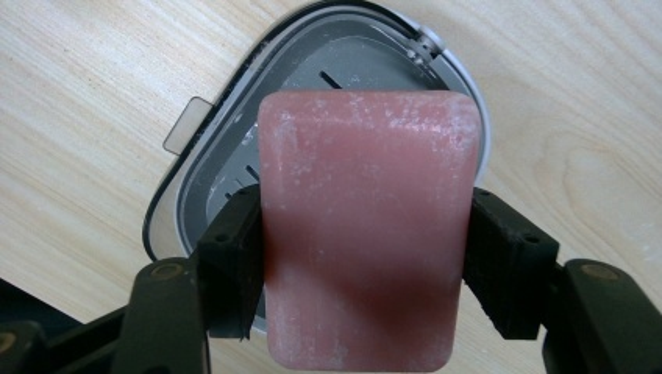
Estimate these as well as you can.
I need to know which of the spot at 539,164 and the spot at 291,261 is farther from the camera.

spot at 539,164

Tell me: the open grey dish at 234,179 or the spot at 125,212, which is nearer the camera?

open grey dish at 234,179

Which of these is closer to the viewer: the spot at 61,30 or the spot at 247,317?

spot at 247,317

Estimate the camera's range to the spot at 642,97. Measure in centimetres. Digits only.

14.6

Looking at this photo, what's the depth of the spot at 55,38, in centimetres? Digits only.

15.7

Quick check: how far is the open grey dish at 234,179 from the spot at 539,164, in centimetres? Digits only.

14.1

